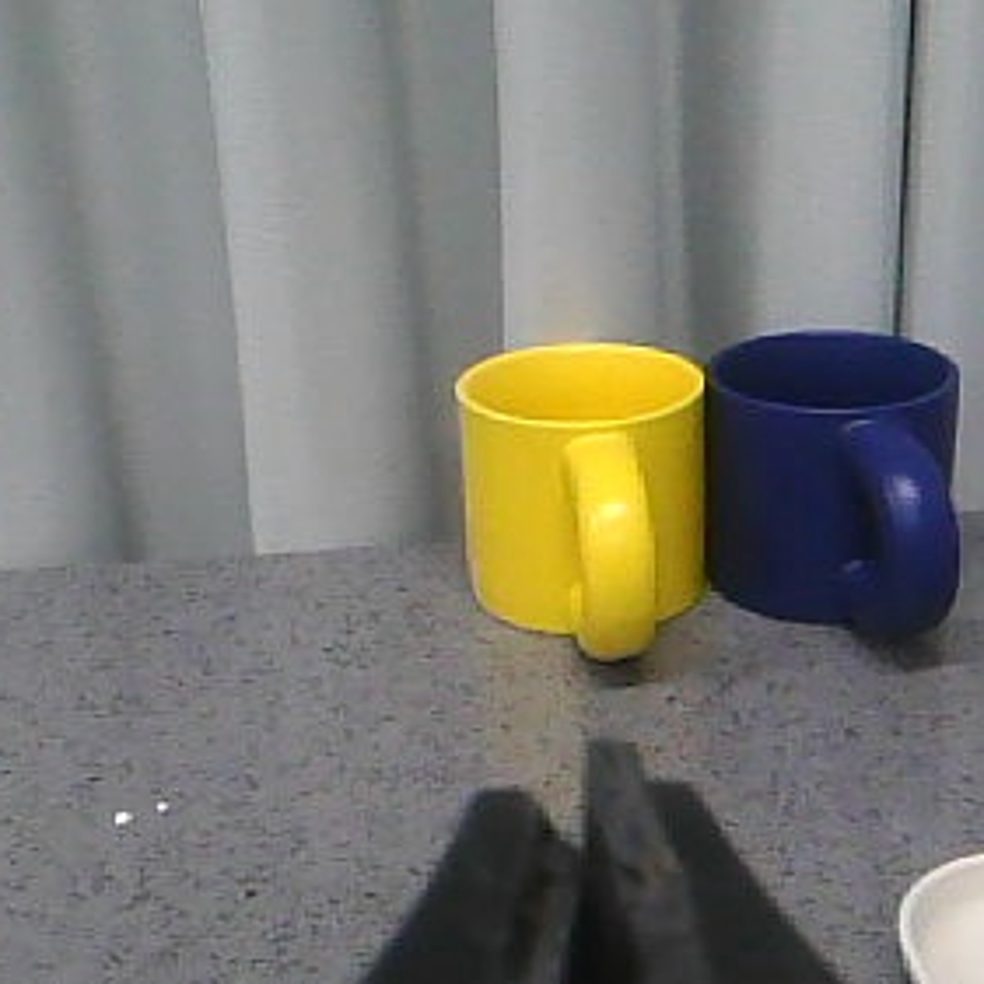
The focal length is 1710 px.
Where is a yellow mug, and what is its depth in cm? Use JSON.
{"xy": [583, 432], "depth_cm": 56.9}
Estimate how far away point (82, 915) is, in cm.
46.6
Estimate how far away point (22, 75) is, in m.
0.618
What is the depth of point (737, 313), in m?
0.664
